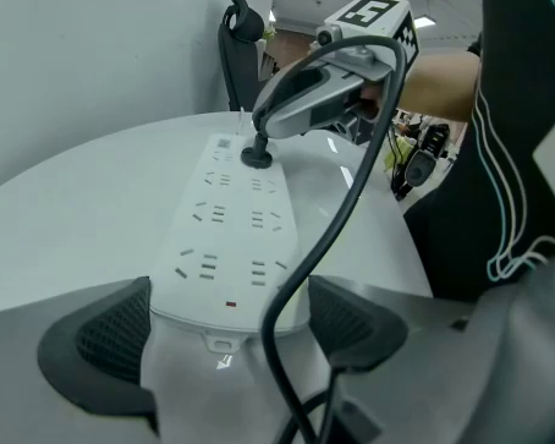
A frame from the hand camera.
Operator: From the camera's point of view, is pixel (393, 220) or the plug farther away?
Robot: That would be pixel (393, 220).
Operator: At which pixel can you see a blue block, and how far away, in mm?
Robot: I don't see a blue block.
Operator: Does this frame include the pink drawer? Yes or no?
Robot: No.
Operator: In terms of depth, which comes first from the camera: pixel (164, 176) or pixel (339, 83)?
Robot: I'd say pixel (339, 83).
